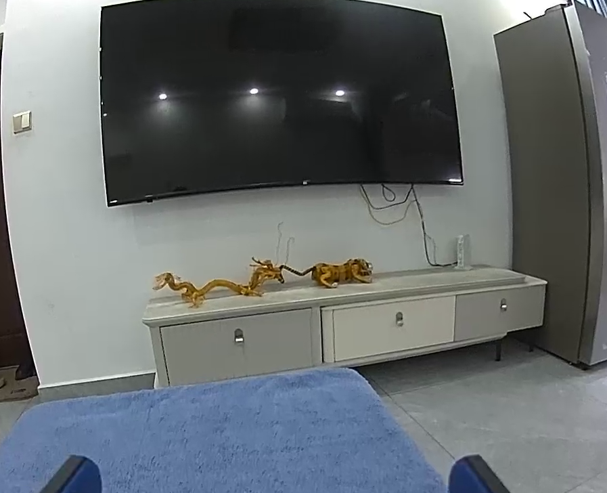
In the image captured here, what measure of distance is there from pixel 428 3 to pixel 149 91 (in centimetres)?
148.8

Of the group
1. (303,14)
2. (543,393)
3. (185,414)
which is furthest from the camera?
(303,14)

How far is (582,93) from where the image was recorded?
1499 mm

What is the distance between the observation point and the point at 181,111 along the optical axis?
1.544m

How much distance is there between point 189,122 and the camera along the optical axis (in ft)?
5.111

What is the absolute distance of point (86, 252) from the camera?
1.547 metres

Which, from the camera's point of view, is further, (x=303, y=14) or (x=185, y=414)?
(x=303, y=14)

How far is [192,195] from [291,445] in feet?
4.399

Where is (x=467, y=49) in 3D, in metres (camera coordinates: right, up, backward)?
(0.885, 1.113, -1.963)

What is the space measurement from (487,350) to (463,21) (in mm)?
1792

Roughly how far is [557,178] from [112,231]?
2.019 meters

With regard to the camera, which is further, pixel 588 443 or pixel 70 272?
pixel 70 272

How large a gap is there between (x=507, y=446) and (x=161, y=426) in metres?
1.123

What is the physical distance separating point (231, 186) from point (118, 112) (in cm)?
55.2

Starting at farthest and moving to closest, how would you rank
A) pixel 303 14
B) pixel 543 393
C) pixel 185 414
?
1. pixel 303 14
2. pixel 543 393
3. pixel 185 414

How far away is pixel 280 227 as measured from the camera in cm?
175.3

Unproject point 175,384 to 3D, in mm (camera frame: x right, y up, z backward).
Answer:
(-464, -487, -1390)

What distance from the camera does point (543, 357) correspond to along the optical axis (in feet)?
5.931

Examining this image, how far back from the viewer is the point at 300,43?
1648 mm

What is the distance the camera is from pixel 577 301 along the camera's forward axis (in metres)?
1.654

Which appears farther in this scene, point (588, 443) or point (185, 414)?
point (588, 443)

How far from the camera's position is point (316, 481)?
0.388 meters

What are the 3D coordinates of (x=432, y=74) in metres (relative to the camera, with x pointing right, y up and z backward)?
(0.616, 0.848, -1.820)
